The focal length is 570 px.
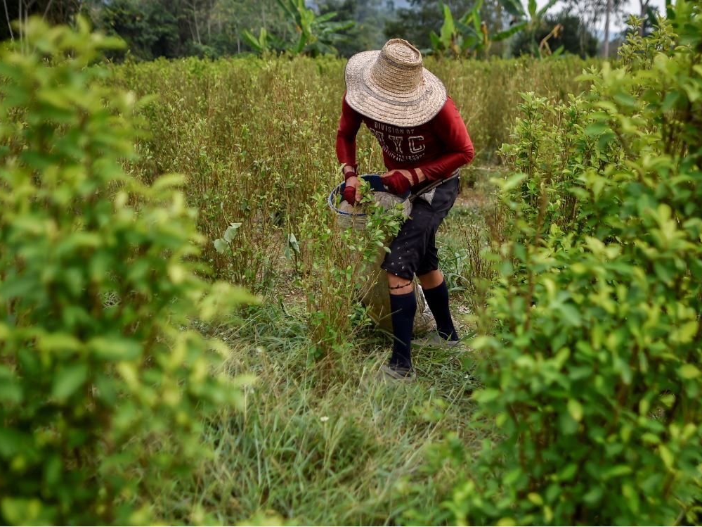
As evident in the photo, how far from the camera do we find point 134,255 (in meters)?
2.59

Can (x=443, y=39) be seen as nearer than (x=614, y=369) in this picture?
No

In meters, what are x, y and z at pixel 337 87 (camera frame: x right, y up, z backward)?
(-0.15, 2.01, -6.49)

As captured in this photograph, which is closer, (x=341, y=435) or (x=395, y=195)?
(x=341, y=435)

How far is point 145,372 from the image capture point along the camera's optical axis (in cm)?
124

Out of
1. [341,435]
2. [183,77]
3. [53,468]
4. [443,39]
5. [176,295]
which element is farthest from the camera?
[443,39]

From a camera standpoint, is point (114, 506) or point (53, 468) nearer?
point (53, 468)

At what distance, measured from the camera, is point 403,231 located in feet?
8.74

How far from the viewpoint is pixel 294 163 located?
148 inches

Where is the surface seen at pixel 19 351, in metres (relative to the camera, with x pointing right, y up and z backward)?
(-0.69, -0.18, -1.20)

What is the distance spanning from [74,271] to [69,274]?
2 cm

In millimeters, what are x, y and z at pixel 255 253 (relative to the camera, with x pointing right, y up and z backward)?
(-543, 56, -3242)

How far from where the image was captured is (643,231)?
1879mm

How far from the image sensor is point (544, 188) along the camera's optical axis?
2231 millimetres

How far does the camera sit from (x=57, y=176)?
4.08ft

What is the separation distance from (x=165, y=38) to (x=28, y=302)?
98.4ft

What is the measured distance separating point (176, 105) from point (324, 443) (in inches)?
129

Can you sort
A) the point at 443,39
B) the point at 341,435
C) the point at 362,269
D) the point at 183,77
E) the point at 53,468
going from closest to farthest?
the point at 53,468 → the point at 341,435 → the point at 362,269 → the point at 183,77 → the point at 443,39

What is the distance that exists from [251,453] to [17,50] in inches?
247

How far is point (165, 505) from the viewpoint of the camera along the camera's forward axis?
173 centimetres

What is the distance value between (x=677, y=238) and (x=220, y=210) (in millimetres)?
2401

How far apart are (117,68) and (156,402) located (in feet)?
22.1

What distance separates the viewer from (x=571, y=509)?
1479mm
